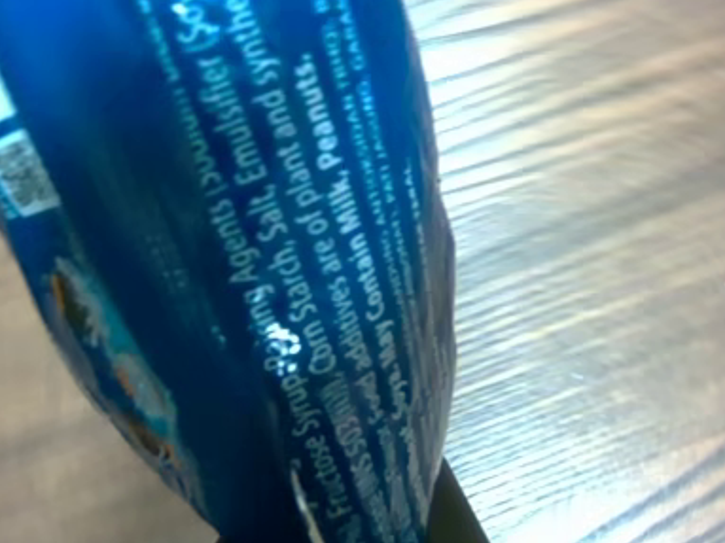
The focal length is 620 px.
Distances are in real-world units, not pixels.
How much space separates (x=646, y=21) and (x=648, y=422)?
0.132 metres

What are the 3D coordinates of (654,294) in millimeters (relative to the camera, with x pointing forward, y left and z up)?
(206, -96, -8)

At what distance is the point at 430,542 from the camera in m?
0.065

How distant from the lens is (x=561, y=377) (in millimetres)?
206

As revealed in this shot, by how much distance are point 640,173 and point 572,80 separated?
38mm

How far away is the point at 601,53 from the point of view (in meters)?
0.199

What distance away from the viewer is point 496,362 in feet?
0.670

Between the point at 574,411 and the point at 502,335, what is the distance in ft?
0.118

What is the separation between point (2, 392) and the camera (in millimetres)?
194

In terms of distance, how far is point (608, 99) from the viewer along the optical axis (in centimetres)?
20.1

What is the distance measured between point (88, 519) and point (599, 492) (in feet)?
0.562

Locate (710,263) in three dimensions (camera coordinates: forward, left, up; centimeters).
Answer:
(20.7, -11.5, 0.3)

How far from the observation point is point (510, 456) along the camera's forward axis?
8.14 inches

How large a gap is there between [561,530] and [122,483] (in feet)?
0.486

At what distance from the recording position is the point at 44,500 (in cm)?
19.8

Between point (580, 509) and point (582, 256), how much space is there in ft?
0.282

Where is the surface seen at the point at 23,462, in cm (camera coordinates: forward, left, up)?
(19.7, 11.1, -6.3)

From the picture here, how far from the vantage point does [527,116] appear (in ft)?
0.653
